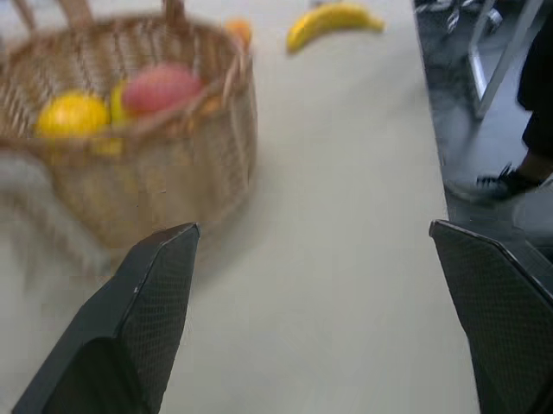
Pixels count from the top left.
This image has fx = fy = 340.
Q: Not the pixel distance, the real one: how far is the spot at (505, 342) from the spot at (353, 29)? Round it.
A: 55 centimeters
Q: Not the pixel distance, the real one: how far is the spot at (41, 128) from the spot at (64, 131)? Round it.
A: 2 centimeters
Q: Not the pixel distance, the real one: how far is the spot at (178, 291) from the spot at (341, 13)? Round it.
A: 51 centimeters
